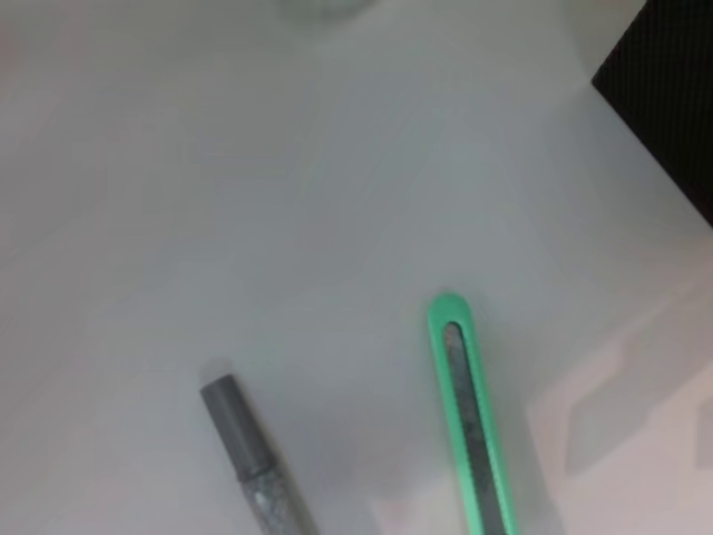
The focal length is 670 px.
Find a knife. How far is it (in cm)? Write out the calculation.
Position in the image: (472, 412)
Opposite edges: (447, 420), (492, 411)
Size in pixels = sqrt((492 - 447)^2 + (420 - 411)^2) = 46 px
Physical size: about 1.5 cm
Depth = focal length * physical size / size in pixels = 670 * 1.5 / 46 = 21.8 cm
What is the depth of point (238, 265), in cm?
23.4
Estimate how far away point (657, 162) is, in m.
0.239
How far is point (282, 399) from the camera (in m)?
0.226
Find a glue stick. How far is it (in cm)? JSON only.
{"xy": [255, 464], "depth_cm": 21.5}
